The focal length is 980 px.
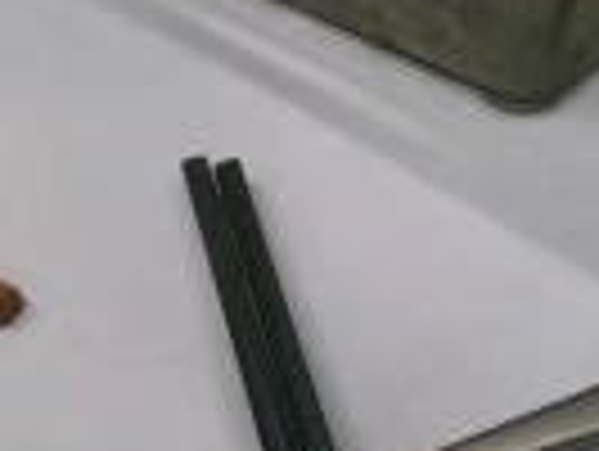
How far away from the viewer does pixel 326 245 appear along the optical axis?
20.7 centimetres

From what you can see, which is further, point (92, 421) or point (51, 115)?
point (51, 115)

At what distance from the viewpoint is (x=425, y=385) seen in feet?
0.58

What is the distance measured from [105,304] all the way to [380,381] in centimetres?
5.9

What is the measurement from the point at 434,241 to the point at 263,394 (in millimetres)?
56

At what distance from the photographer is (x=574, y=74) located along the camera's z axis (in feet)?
0.78

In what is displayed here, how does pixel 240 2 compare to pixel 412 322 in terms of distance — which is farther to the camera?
pixel 240 2

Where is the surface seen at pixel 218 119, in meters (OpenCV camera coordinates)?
(-0.020, -0.025, 0.244)

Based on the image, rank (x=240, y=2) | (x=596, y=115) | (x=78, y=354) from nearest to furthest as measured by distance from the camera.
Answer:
(x=78, y=354) → (x=596, y=115) → (x=240, y=2)

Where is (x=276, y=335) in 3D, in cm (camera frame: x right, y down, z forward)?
(-0.4, 2.1, 18.1)

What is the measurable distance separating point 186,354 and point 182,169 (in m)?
0.05

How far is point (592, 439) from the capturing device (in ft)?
0.54

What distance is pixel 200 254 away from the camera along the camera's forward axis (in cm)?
20.8

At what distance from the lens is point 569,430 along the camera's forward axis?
0.544 ft

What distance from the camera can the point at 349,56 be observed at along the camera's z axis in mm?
260

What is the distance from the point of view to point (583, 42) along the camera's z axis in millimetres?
234

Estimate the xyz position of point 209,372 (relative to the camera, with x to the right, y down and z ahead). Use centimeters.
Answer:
(-1.7, 2.8, 18.3)

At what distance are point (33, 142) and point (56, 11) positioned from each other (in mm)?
63

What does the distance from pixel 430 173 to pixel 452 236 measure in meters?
0.02

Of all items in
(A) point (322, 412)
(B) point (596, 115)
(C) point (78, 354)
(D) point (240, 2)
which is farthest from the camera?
(D) point (240, 2)

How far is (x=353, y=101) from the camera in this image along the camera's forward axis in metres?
0.24

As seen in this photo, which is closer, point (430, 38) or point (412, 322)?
point (412, 322)
